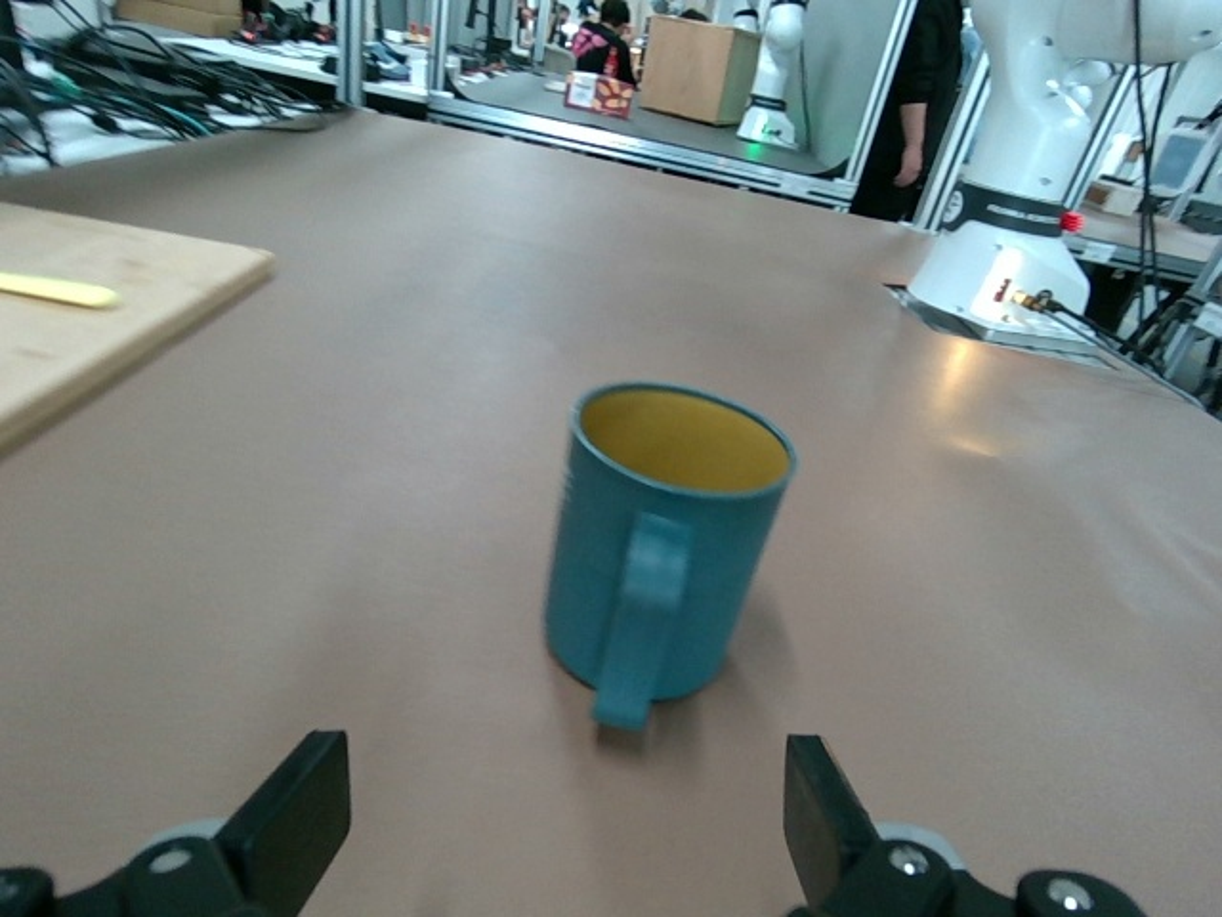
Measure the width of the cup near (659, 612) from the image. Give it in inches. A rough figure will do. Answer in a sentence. A gripper closing on the cup near (659, 612) needs an opening of about 3 inches.
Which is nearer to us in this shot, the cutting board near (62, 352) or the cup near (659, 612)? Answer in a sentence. From the camera's viewpoint, the closer of the cutting board near (62, 352) and the cup near (659, 612) is the cup.
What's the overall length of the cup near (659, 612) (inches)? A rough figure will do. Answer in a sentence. The estimate for the length of the cup near (659, 612) is 5 inches.
